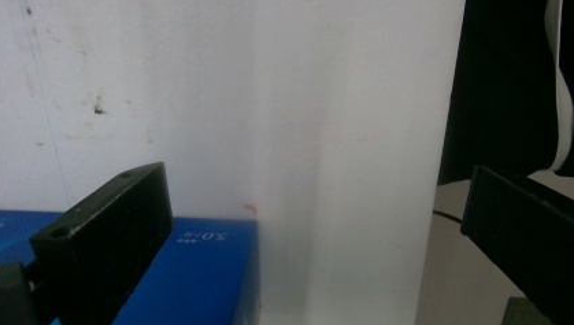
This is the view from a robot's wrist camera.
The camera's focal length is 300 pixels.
**Question:** What distance separates the spot at (15, 98) from the camera?
**Answer:** roughly 21.8 centimetres

**Question:** What distance separates the spot at (282, 146) from the camera?
**Answer:** roughly 22.5 centimetres

**Question:** What distance separates the spot at (241, 192) from the camera?
**Answer:** roughly 23.7 centimetres

**Question:** What distance separates the spot at (382, 206) from the camera?
**Answer:** roughly 23.9 centimetres

